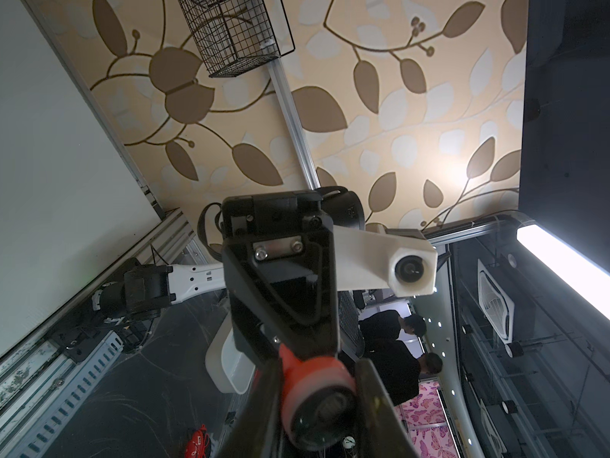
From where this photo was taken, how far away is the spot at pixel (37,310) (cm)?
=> 41.4 centimeters
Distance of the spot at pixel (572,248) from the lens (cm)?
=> 48.6 centimeters
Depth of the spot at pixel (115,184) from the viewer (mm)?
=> 588 millimeters
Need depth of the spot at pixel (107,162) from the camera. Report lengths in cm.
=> 58.1 centimeters
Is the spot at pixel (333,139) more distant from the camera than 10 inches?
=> Yes
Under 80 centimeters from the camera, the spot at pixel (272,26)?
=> Yes
